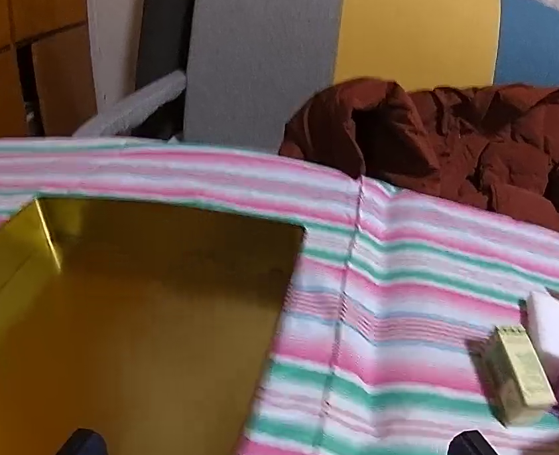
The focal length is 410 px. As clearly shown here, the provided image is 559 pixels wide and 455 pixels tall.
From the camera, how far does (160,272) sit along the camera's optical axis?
13.28 inches

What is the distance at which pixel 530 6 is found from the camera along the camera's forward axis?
30.39 inches

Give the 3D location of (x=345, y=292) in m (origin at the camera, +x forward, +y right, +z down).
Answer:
(0.318, 0.053, 0.051)

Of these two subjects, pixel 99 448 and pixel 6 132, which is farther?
pixel 6 132

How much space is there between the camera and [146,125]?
43.45 inches

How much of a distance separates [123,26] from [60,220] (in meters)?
1.169

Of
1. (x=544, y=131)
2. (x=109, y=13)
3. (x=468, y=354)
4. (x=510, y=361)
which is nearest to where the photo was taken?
(x=510, y=361)

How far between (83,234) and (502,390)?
1.257 feet

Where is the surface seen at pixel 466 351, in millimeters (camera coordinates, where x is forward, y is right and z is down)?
(280, 145, 89)

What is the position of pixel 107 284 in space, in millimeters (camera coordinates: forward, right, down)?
(322, -146, 44)

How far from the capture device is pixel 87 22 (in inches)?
47.59

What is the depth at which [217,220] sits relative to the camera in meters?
0.324

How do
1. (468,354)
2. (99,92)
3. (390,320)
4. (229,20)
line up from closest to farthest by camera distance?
(468,354), (390,320), (229,20), (99,92)

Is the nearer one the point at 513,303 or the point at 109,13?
the point at 513,303

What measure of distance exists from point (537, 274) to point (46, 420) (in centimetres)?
46.6

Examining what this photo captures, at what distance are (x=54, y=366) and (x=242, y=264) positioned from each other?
0.172 metres

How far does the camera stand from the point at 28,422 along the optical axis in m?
0.209

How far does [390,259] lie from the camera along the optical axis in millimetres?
376

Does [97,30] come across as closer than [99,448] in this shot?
No

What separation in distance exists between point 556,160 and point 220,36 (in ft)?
2.779

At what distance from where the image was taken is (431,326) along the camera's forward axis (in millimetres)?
299

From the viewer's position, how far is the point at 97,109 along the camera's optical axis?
141.3cm

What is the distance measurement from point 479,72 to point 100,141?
2.677ft
